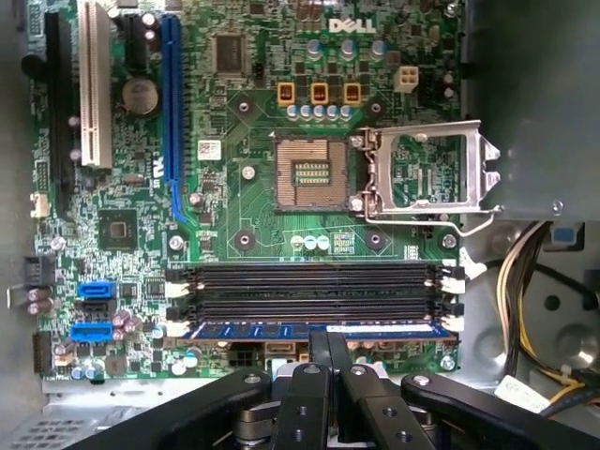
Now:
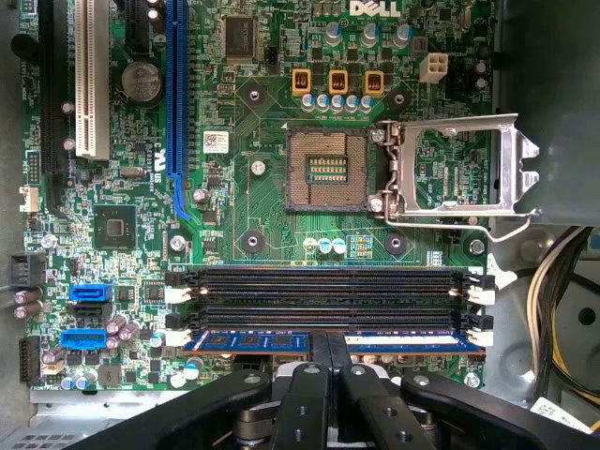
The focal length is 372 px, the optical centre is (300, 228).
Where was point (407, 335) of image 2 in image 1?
[387, 324]
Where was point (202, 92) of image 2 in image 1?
[196, 104]
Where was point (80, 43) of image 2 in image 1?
[83, 62]
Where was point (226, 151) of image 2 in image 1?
[219, 158]
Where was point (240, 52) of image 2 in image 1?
[230, 68]
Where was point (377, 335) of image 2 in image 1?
[359, 324]
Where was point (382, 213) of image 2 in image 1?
[363, 212]
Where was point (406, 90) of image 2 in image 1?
[382, 99]
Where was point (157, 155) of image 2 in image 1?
[155, 162]
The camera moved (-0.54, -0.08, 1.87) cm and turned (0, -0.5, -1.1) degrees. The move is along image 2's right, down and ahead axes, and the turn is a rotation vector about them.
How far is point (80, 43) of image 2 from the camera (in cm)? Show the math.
Same point in image 1: (83, 62)
Lens distortion: small
Corrected for the turn = (83, 62) rotated by (0, 0.5, 1.1) degrees = (91, 59)
Shift in y = 59 − 43 = 16 px
Pixels from centre = 59 − 228 = -169 px
Depth = (focal length × move down − pixels from centre × move ahead) / shift = (372 × (-0.08) − (-169) × 1.87) / 16 = (-29.76 − (-316.03)) / 16 = 286.27 / 16 = 17.9 cm
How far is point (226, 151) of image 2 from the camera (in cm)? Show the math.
Same point in image 1: (219, 158)
Lens distortion: small
Corrected for the turn = (219, 158) rotated by (0, 0.5, 1.1) degrees = (224, 157)
Shift in y = 157 − 151 = 6 px, too small to triangulate
Estimated depth ≈ 19.3 cm
